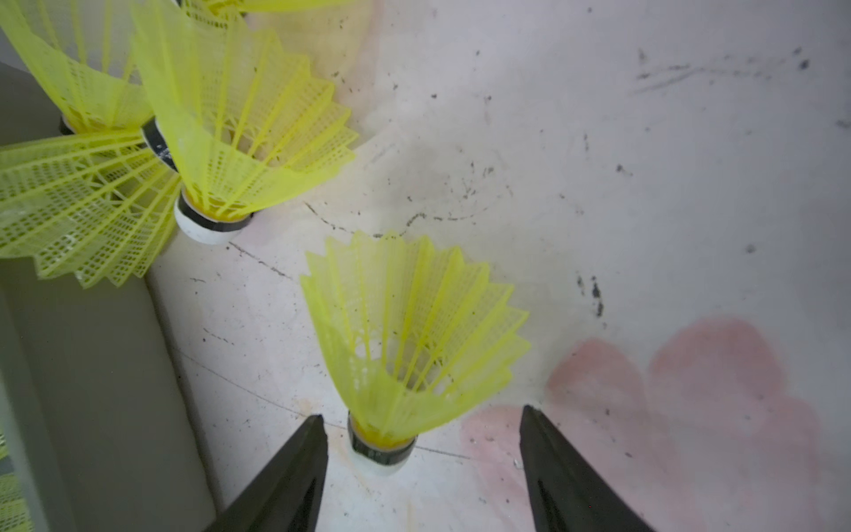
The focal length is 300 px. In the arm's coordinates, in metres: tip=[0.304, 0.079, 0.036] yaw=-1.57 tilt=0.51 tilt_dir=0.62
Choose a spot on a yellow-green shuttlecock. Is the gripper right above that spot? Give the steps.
Yellow-green shuttlecock: pixel (415, 322)
Spot straight below the gripper: (441, 394)
Offset right in the picture ≈ -0.010 m
Offset up in the picture ≈ 0.027 m
Picture right, in the arm's axes = (cos(yaw), sin(yaw)) = (cos(-1.57), sin(-1.57)) = (0.001, -1.000)
Picture up, in the arm's axes = (-sin(yaw), cos(yaw)) = (1.000, 0.001)
Move = offset right × picture right + offset up × picture up = -0.010 × (0.001, -1.000) + 0.027 × (1.000, 0.001) = (0.027, 0.010) m
Target = tip + move = (0.304, 0.079) + (0.027, 0.010) = (0.331, 0.089) m
Length of the move = √(0.027² + 0.010²) = 0.029 m
Lined up (within 0.02 m)? 0.029 ≥ 0.02, so no
